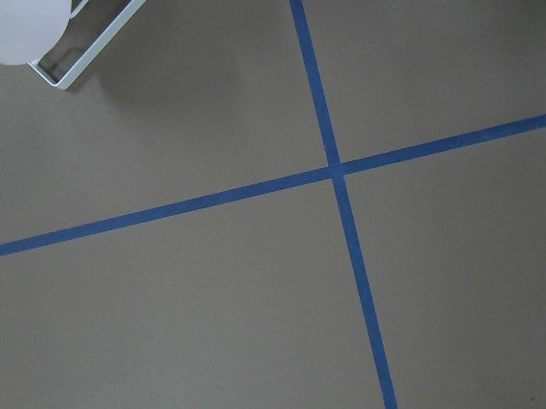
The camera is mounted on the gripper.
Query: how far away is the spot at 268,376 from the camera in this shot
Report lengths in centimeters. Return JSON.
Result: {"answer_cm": 37.2}
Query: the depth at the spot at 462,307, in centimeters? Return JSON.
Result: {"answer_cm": 35.8}
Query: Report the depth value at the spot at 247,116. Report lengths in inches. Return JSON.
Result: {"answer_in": 14.2}
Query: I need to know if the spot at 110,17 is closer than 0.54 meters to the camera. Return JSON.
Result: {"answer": true}
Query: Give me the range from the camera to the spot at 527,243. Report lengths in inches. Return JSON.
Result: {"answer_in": 13.8}
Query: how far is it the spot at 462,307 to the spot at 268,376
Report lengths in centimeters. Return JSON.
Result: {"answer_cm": 16.8}
